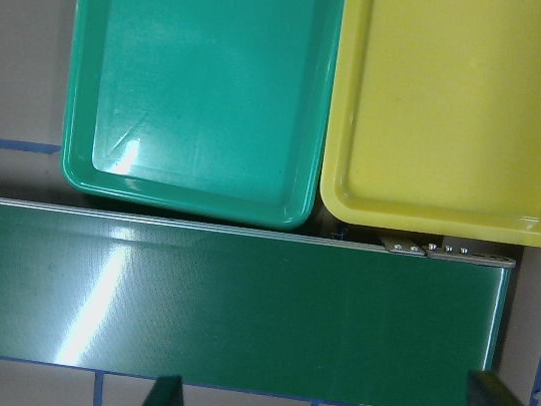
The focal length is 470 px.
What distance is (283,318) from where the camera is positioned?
16.89 inches

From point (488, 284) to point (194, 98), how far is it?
0.332 meters

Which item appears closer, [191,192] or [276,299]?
[276,299]

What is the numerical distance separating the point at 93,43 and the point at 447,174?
0.374 meters

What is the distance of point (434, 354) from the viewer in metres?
0.423

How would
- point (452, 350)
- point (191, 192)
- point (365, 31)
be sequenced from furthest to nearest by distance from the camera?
point (191, 192)
point (365, 31)
point (452, 350)

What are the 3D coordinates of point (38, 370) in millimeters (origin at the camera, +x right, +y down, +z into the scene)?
(-265, 191, 536)

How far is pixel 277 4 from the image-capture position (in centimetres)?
45.8

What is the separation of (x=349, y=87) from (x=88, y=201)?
0.967 ft

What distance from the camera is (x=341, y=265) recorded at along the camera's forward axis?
41.8cm

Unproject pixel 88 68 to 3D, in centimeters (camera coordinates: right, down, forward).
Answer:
(-17.8, -13.1, 46.7)

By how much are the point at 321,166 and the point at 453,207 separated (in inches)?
5.69

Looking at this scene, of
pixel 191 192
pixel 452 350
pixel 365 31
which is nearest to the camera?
pixel 452 350

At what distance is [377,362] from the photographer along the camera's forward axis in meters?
0.428

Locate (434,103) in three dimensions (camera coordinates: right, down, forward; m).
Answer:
(0.162, -0.098, 0.459)

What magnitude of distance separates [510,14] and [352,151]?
0.649 feet

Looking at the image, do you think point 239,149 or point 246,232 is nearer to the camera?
point 246,232

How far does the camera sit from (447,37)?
44.9 cm

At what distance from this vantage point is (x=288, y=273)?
42.3cm

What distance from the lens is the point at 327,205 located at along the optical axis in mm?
452

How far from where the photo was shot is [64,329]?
44.9cm
